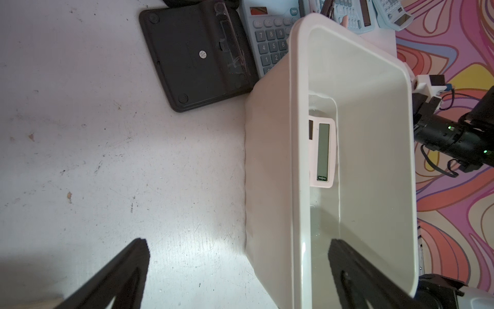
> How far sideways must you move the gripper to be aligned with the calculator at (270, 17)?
37 millimetres right.
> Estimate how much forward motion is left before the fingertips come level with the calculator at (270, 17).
279 millimetres.
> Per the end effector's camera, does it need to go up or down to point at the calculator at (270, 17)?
Up.
